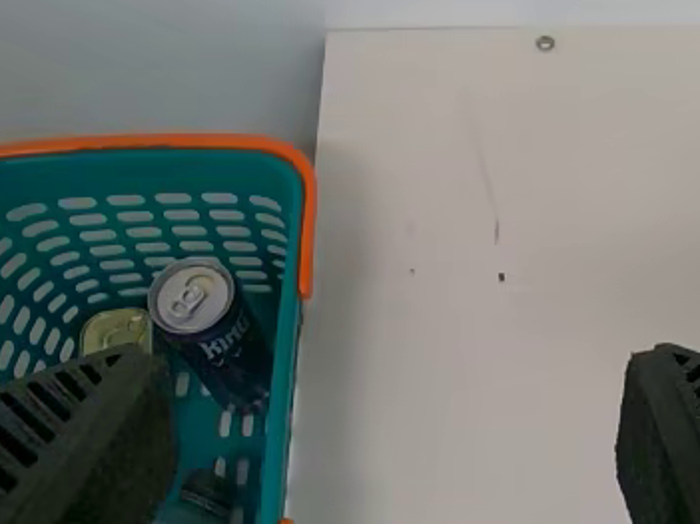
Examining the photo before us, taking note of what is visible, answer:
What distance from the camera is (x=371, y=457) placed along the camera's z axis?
452 millimetres

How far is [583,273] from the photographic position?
48.9cm

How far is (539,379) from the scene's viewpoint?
18.05 inches

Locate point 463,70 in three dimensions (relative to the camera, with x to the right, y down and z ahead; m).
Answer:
(0.087, -0.145, 0.589)

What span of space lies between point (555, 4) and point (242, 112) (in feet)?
0.936

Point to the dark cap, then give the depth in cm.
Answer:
(204, 499), 55.0 cm

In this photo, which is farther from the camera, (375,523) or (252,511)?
(252,511)

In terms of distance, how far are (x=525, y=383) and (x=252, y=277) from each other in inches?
10.18

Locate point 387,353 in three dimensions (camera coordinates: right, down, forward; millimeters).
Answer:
(25, 57, 483)

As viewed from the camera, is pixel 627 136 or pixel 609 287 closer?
pixel 609 287

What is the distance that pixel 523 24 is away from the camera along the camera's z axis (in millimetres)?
602

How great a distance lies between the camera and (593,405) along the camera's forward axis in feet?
1.460

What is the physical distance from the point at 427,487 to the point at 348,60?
0.333 m

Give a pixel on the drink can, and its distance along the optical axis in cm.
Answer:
(228, 351), 52.3 cm

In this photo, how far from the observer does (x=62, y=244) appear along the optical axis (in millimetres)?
611

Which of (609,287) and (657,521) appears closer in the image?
(657,521)

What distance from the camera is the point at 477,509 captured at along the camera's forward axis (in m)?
0.427

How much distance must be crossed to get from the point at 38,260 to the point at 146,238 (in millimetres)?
80

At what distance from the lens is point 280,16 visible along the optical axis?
0.617 meters
